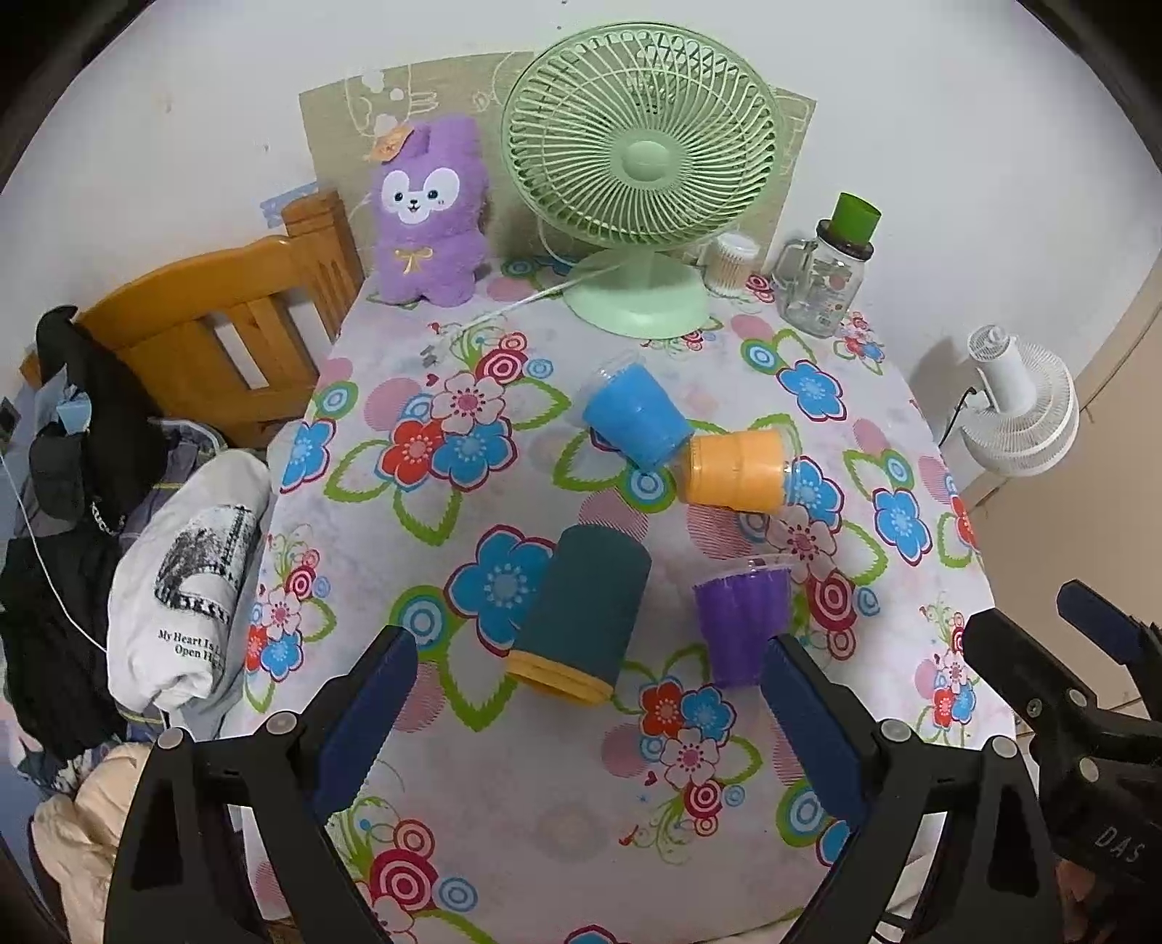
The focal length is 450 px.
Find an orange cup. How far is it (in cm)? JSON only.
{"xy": [738, 468], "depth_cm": 31.2}
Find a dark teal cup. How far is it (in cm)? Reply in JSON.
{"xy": [588, 603], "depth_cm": 26.3}
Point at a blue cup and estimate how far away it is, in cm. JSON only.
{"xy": [635, 414], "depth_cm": 33.2}
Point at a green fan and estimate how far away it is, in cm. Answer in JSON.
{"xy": [640, 189], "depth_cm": 27.1}
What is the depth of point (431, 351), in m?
0.430
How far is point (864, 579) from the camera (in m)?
0.332
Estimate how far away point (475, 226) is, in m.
0.417
